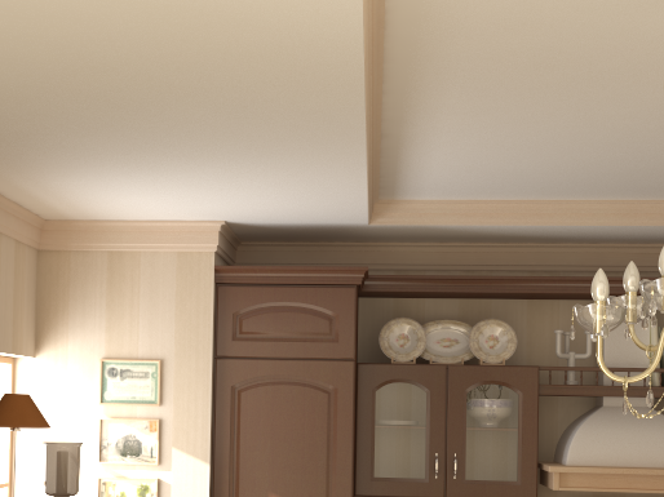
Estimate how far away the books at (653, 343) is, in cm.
520.9
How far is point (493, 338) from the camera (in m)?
5.19
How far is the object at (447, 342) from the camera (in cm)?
530.2
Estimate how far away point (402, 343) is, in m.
5.24
